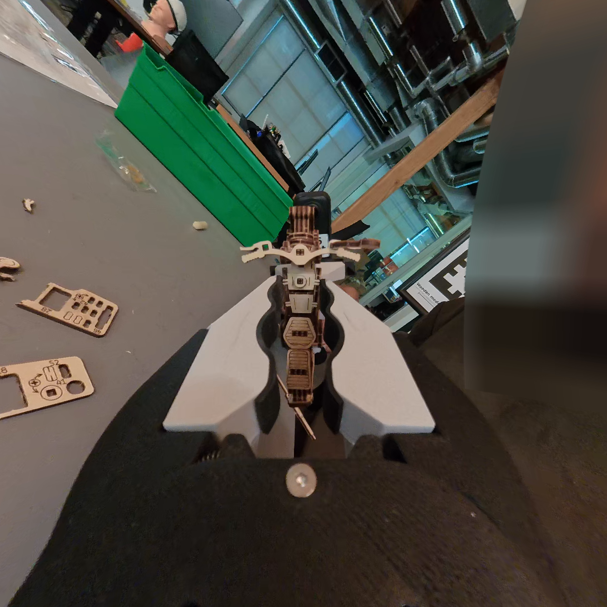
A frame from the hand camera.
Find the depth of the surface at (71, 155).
around 9 in
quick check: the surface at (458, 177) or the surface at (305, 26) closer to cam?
the surface at (458, 177)
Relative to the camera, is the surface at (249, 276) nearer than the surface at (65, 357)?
no
